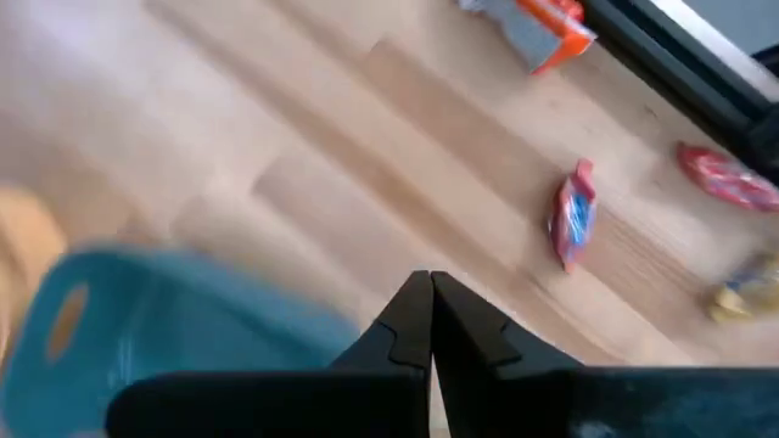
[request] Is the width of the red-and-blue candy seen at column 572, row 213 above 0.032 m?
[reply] No
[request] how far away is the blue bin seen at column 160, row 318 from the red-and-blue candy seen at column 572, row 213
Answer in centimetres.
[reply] 23.6 cm
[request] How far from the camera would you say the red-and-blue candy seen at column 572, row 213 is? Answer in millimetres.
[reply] 209 mm
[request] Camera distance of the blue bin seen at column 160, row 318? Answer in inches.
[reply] 8.8 in
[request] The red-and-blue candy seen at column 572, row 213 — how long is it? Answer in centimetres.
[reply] 5.8 cm
